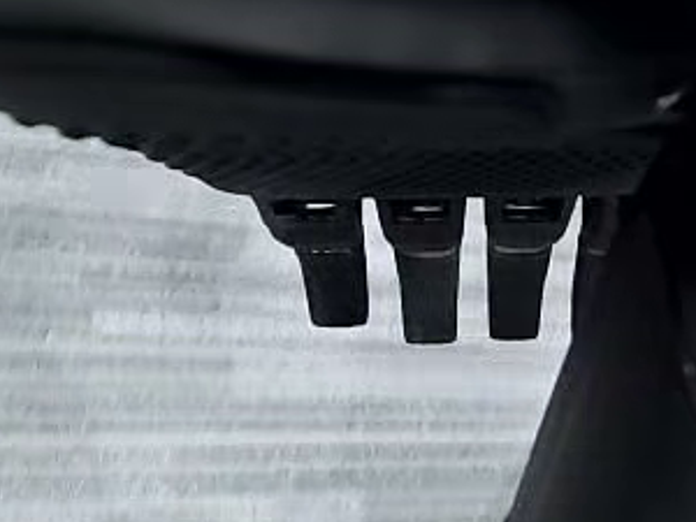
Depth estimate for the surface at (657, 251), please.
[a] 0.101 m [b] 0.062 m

[b]

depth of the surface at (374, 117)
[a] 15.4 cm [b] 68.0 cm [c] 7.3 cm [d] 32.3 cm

[c]

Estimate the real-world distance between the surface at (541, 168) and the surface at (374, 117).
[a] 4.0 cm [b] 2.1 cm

[b]

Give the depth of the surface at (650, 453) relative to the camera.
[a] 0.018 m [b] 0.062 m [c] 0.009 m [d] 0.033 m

[b]

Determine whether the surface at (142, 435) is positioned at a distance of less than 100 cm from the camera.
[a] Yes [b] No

[a]

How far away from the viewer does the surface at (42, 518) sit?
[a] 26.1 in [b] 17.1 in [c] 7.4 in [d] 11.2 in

[a]

